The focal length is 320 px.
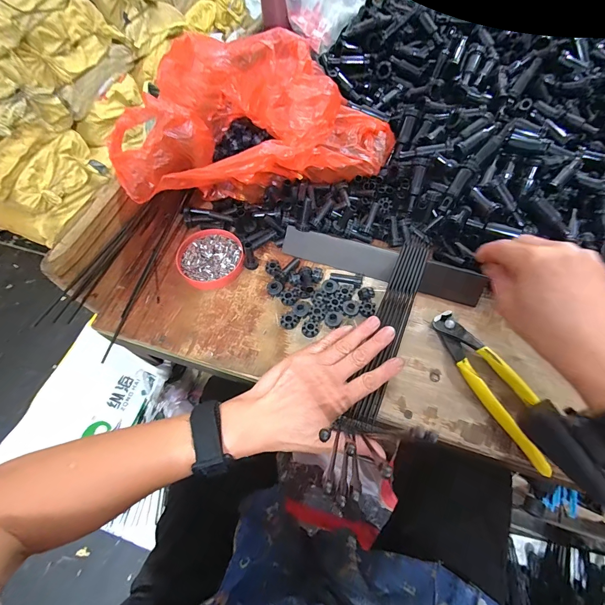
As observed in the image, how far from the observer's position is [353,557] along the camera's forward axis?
1.315ft

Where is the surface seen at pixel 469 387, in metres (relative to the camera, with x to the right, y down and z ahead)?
(0.169, 0.086, 0.325)

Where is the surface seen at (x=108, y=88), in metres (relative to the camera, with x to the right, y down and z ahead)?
(-0.830, -0.913, 1.368)

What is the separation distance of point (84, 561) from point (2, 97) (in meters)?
1.429

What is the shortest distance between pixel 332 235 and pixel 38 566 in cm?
122.9

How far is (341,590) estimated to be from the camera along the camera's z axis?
1.257ft

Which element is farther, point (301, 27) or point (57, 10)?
point (57, 10)

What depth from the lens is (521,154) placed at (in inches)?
16.16

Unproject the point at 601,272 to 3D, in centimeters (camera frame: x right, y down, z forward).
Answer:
(21.7, -2.1, 23.2)

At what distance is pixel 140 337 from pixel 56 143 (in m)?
1.357

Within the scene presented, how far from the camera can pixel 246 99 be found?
0.385 m

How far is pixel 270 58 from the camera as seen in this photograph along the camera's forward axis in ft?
1.237

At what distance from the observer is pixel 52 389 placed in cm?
113.5

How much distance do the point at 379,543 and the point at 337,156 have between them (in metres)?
0.497

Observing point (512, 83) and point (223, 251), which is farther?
point (512, 83)

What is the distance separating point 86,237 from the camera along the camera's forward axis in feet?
1.096

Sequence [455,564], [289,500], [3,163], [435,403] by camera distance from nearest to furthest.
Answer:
[435,403] < [455,564] < [289,500] < [3,163]

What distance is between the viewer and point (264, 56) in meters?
0.374

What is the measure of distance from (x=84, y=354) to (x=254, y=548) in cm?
110.1

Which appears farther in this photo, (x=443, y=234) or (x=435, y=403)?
(x=443, y=234)

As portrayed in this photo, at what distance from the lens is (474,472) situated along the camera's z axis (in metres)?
0.377

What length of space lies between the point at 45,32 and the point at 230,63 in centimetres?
117.9

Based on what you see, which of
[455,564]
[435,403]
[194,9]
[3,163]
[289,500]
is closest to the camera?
[435,403]
